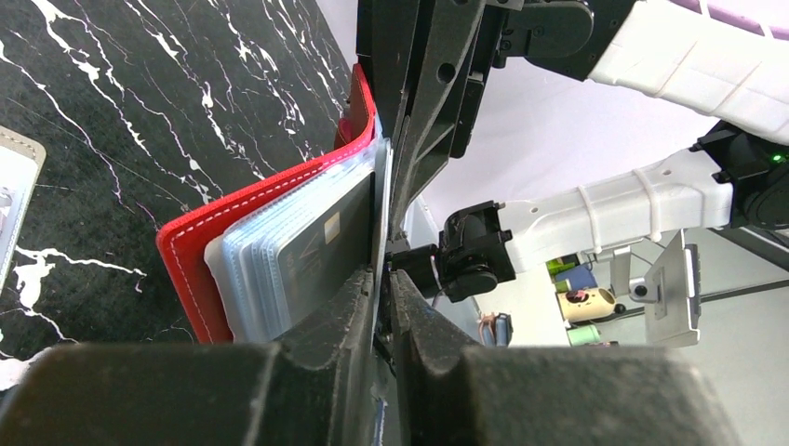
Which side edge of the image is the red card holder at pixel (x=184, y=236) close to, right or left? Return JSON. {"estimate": "left"}
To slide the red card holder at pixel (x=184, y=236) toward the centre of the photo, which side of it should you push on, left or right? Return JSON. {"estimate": "left"}
